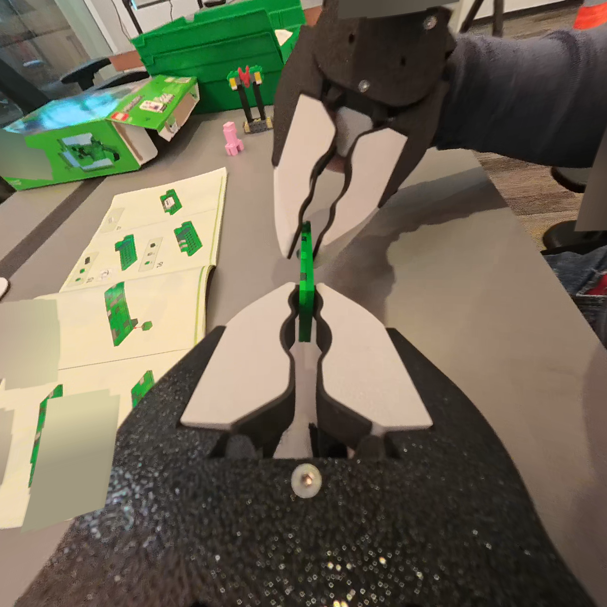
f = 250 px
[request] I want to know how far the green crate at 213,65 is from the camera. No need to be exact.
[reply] It's roughly 48 cm from the lens.
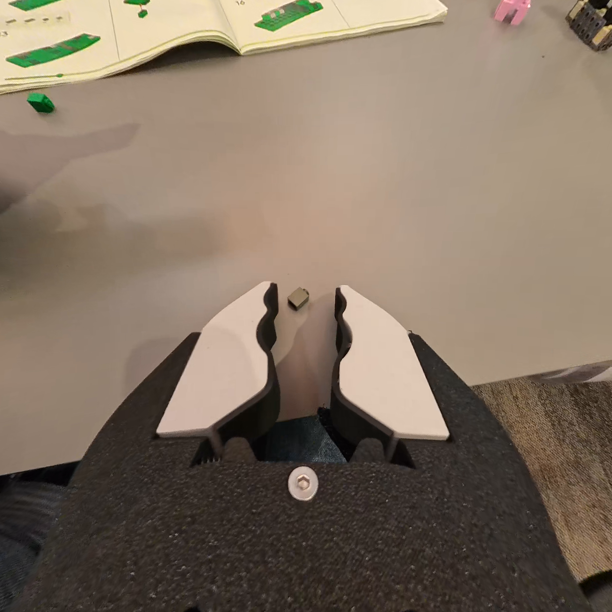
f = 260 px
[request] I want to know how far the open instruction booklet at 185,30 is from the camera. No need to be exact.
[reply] It's roughly 20 cm from the lens.
